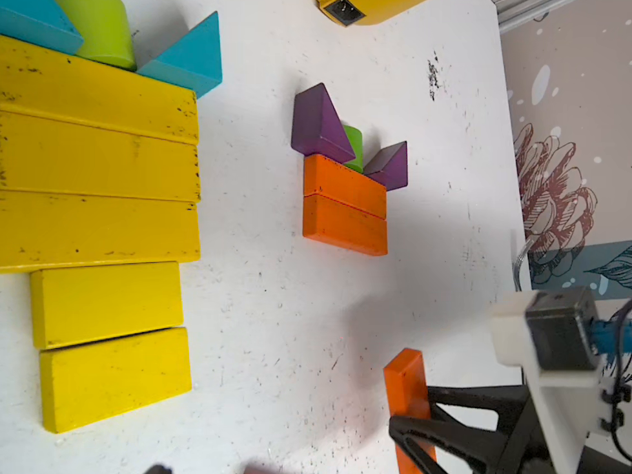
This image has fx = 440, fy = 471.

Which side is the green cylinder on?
left
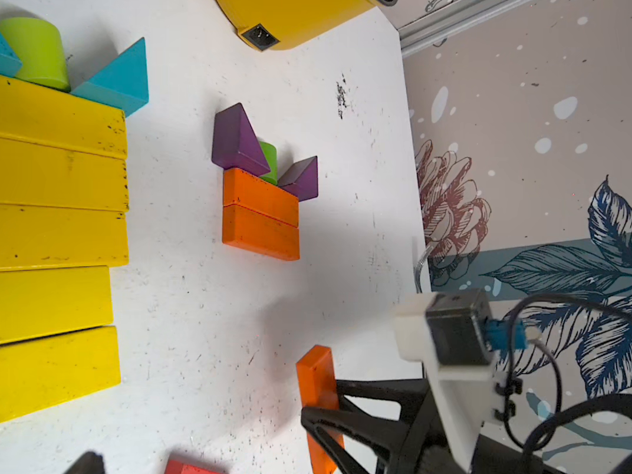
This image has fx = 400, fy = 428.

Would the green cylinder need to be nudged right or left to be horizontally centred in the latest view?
right
